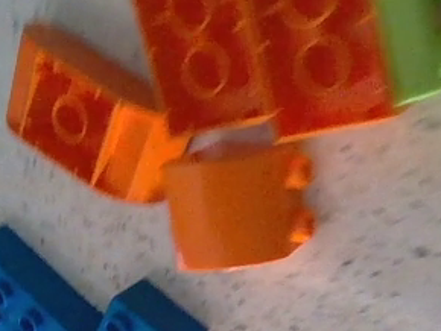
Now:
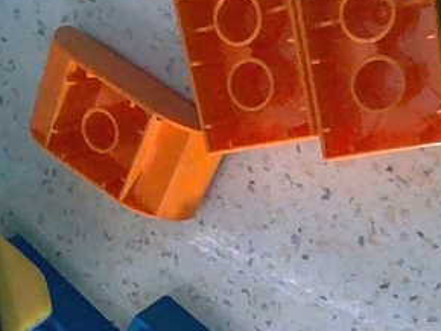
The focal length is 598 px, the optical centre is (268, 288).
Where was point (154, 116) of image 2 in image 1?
[119, 103]
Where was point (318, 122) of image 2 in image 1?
[271, 103]
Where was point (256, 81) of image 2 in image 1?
[211, 66]
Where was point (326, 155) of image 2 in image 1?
[280, 134]
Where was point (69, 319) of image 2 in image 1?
[52, 303]
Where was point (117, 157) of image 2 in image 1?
[87, 144]
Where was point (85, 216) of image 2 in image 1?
[65, 203]
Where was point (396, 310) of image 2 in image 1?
[359, 286]
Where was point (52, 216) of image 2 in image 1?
[34, 204]
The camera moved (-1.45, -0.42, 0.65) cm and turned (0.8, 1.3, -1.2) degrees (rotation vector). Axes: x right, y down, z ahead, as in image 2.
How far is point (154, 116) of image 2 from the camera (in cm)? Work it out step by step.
Match in image 1: (119, 103)
Lens distortion: small
With the camera's turn undone = (119, 103) rotated by (-0.8, -1.3, 1.2) degrees = (109, 108)
Disparity in x = 109 - 154 = -45 px
Pixels from centre = 109 - 268 = -159 px
Depth = (focal length × move right - pixels from centre × move ahead) / disparity = (598 × (-1.45) - (-159) × 0.65) / (-45) = (-867.1 - (-103.35)) / (-45) = -763.75 / (-45) = 17.0 cm
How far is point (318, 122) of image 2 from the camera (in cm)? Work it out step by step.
Match in image 1: (271, 103)
Lens distortion: small
With the camera's turn undone = (271, 103) rotated by (-0.8, -1.3, 1.2) degrees = (261, 112)
Disparity in x = 261 - 318 = -57 px
Pixels from centre = 261 - 268 = -7 px
Depth = (focal length × move right - pixels from centre × move ahead) / disparity = (598 × (-1.45) - (-7) × 0.65) / (-57) = (-867.1 - (-4.55)) / (-57) = -862.55 / (-57) = 15.1 cm
